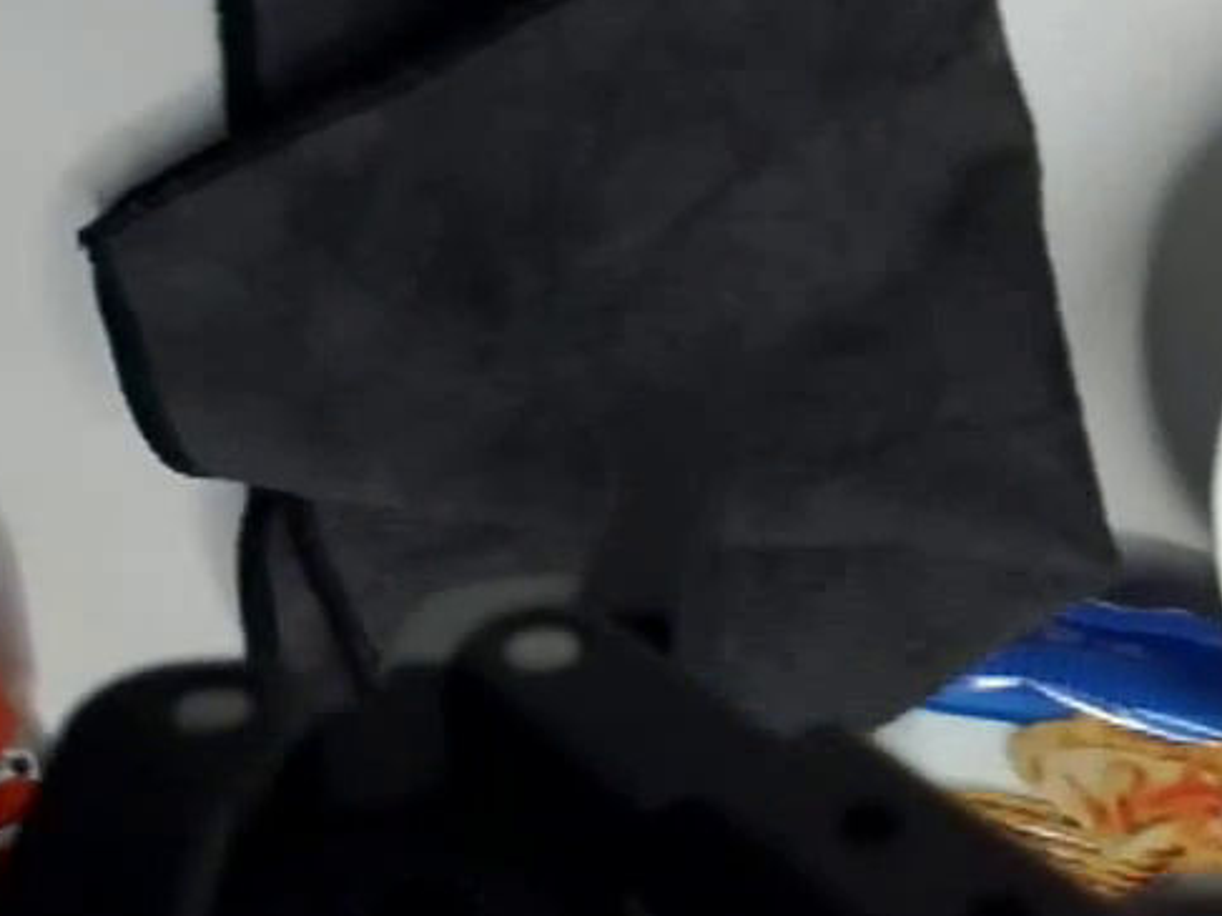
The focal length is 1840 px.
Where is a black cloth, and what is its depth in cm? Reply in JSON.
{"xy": [583, 279], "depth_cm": 30.8}
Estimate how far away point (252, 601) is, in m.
0.332
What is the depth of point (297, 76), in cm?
31.8
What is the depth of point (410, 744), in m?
0.113
